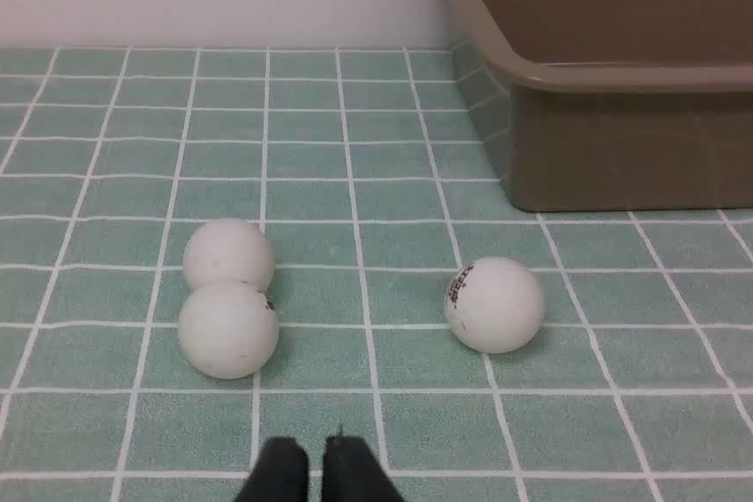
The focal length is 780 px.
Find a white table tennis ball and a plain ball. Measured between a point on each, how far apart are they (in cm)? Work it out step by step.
White table tennis ball: pixel (495, 294), depth ≈ 30.7 cm
Plain ball: pixel (228, 250), depth ≈ 32.7 cm
Offset across the image ≈ 10.7 cm
Depth offset = 32.7 − 30.7 = 2.0 cm
Distance = √(offset across the image² + depth offset²) = √(10.7² + 2.0²) = 10.9 cm
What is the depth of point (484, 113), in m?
0.439
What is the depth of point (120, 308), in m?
0.346
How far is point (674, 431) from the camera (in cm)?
30.1
